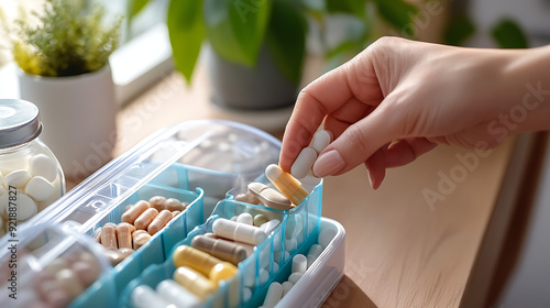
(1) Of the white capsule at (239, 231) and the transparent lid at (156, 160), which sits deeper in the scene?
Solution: The transparent lid
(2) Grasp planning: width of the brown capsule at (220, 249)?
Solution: 7 mm
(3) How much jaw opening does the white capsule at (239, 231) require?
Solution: 6 mm
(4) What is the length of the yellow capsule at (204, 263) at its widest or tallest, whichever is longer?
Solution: 23 mm
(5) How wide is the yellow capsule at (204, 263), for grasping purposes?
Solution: 7 mm
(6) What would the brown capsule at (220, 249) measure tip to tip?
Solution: 20 mm
